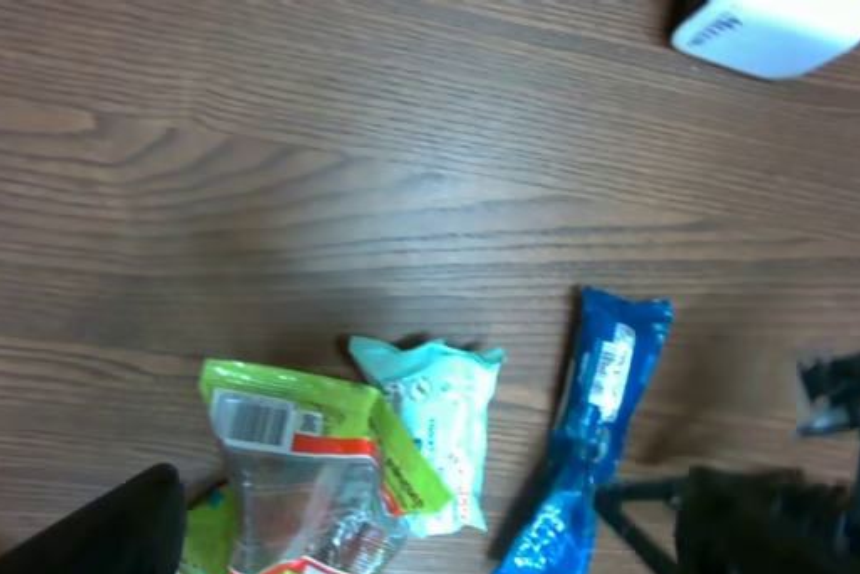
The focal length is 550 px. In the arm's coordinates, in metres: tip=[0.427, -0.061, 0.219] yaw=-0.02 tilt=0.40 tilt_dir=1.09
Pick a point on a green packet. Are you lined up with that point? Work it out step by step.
Green packet: at (329, 470)
Spot straight below the gripper: (349, 323)
Offset right in the image ≈ -0.013 m
Offset up in the image ≈ -0.062 m
Image right, in the arm's axes = (cos(yaw), sin(yaw)) = (cos(-0.02), sin(-0.02)) = (1.000, -0.020)
Image up, in the arm's axes = (-sin(yaw), cos(yaw)) = (0.020, 1.000)
Move = offset right × image right + offset up × image up = -0.013 × (1.000, -0.020) + (-0.062) × (0.020, 1.000) = (-0.014, -0.062) m
New position = tip + move = (0.427, -0.061) + (-0.014, -0.062) = (0.413, -0.123) m
Distance to move = √((-0.014)² + (-0.062)²) = 0.064 m
Lined up (within 0.02 m)? 0.064 ≥ 0.02, so no
